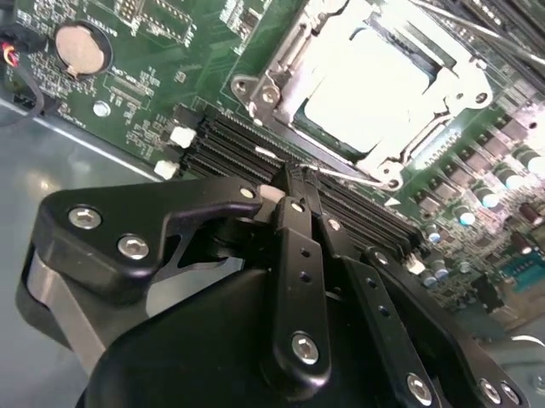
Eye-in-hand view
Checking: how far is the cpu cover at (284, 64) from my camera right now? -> It's 142 millimetres away.
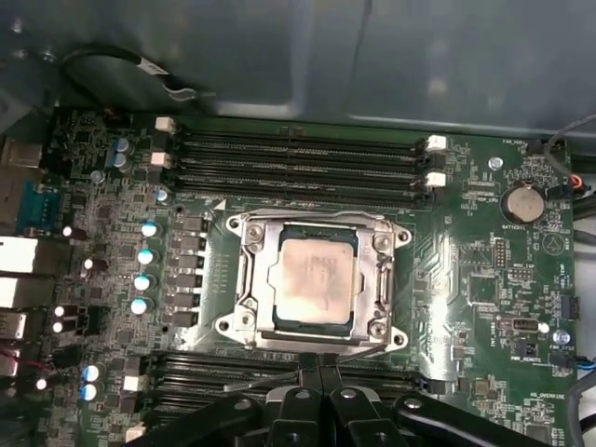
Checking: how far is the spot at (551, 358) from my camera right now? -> It's 195 millimetres away.
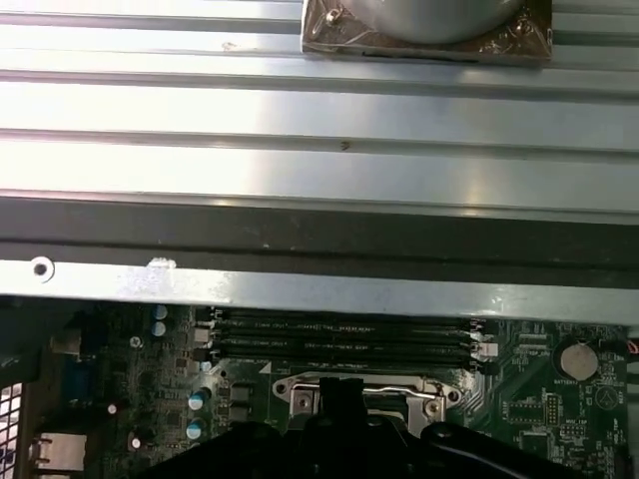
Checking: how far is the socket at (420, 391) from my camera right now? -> It's 212 millimetres away.
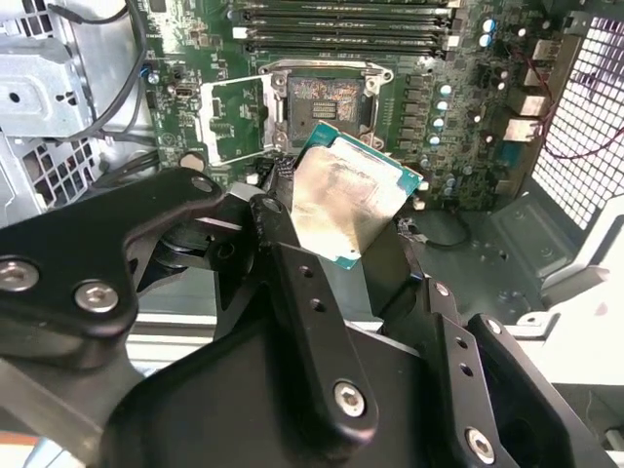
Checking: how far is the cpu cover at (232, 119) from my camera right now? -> It's 318 millimetres away.
